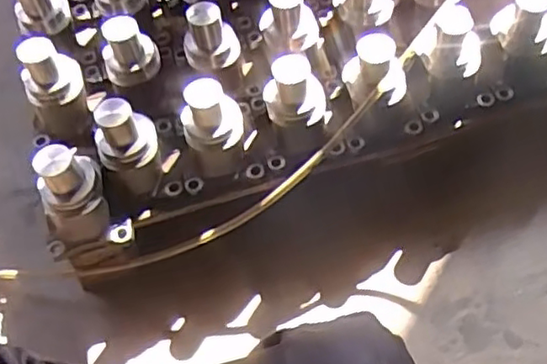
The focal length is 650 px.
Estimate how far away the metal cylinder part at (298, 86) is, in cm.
84.1
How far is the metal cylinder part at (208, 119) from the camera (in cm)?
83.6
